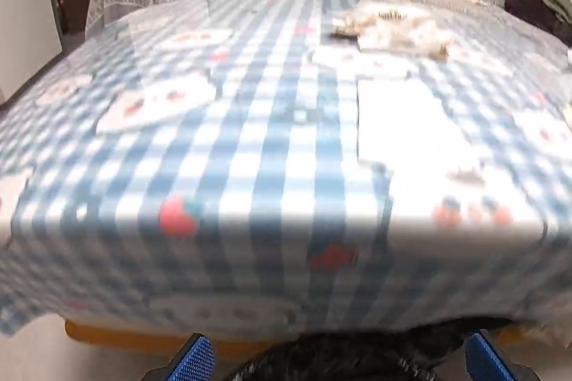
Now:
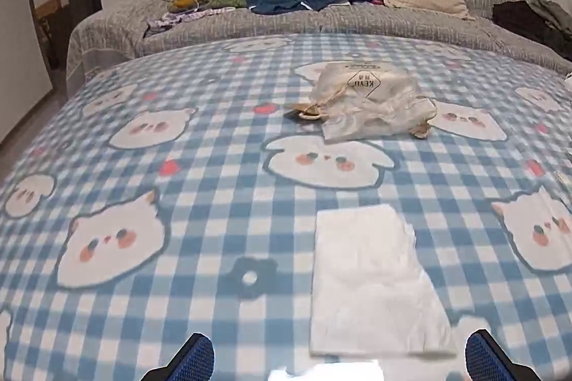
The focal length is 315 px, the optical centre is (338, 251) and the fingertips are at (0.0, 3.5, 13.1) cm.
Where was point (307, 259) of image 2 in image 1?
[352, 108]
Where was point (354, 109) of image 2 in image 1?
[385, 31]
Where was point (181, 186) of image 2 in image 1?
[231, 66]
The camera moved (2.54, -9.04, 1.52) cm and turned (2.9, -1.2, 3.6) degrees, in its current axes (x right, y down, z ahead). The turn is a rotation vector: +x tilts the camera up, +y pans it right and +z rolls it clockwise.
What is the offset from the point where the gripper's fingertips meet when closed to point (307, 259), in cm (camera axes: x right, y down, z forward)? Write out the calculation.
Match in image 1: (352, 108)
Lens distortion: too large to triangulate
Estimated depth ~ 18.6 cm
Right of the camera = (x - centre x) * depth / focal length = (307 - 338) * 18.6 / 315 = -1.8 cm
Down from the camera = (y - centre y) * depth / focal length = (259 - 251) * 18.6 / 315 = 0.5 cm
Offset = (right, down, depth) - fingertips = (-1.8, 0.5, 18.6) - (0.0, 3.5, 13.1) = (-1.8, -3.0, 5.5) cm
Between the fingers? no
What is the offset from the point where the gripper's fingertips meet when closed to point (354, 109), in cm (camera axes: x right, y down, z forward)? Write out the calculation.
Match in image 1: (385, 31)
Lens distortion: too large to triangulate
Estimated depth ~ 25.9 cm
Right of the camera ~ 1.4 cm
Down from the camera ~ -12.7 cm
Offset = (right, down, depth) - fingertips = (1.4, -12.7, 25.9) - (0.0, 3.5, 13.1) = (1.4, -16.2, 12.8) cm
Between the fingers? no
